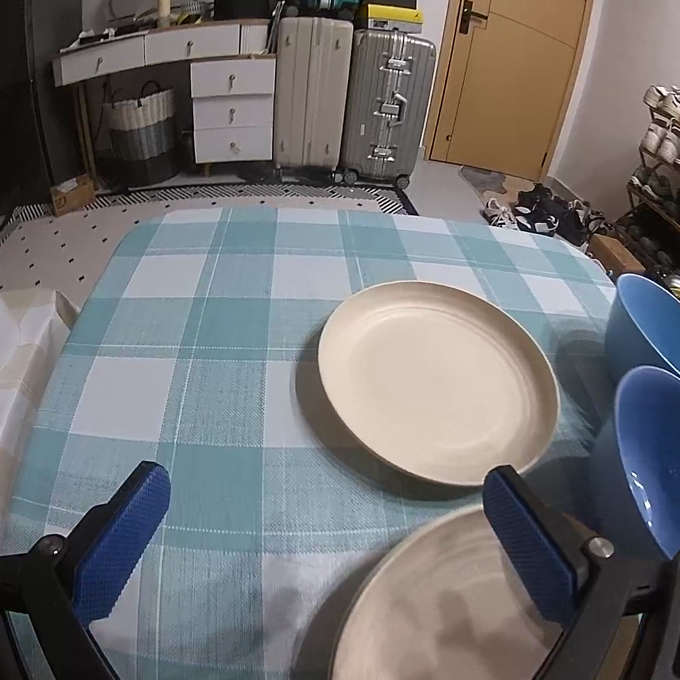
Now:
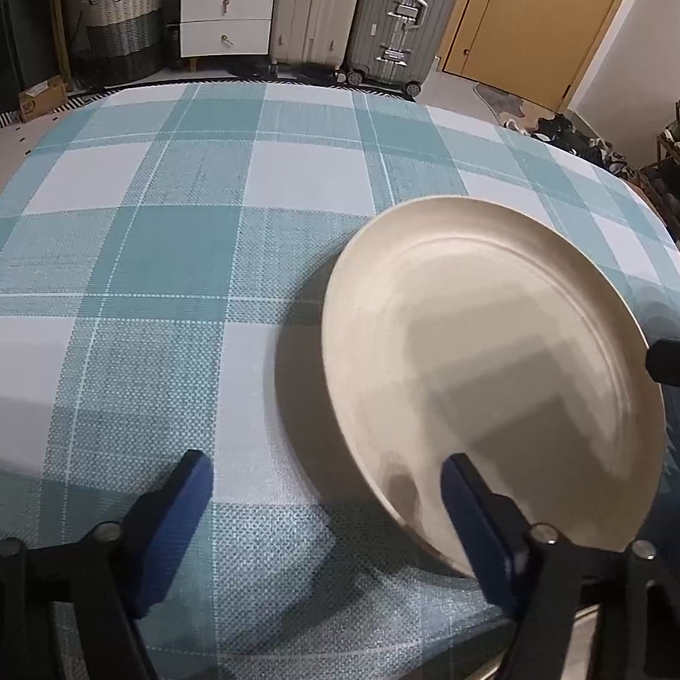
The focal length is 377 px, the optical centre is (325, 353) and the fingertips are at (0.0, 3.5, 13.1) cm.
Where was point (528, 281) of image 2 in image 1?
[452, 328]
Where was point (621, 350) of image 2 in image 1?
[527, 366]
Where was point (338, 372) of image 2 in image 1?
[330, 384]
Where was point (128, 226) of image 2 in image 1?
[202, 309]
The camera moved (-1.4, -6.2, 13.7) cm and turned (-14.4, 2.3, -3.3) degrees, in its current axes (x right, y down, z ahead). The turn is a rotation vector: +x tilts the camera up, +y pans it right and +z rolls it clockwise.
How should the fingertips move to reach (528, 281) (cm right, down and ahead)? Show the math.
Match in image 1: (452, 328)
Lens distortion: too large to triangulate
Depth ≈ 21.2 cm
Right of the camera ≈ 13.0 cm
Down from the camera ≈ -4.6 cm
From the fingertips = (right, down, depth) - fingertips = (13.0, -4.6, 21.2) - (0.0, 3.5, 13.1) = (13.0, -8.1, 8.1) cm
Between the fingers? no
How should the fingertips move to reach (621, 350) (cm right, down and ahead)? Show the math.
Match in image 1: (527, 366)
Lens distortion: too large to triangulate
Depth ≈ 19.6 cm
Right of the camera ≈ 20.1 cm
Down from the camera ≈ -0.2 cm
From the fingertips = (right, down, depth) - fingertips = (20.1, -0.2, 19.6) - (0.0, 3.5, 13.1) = (20.1, -3.7, 6.5) cm
Between the fingers? no
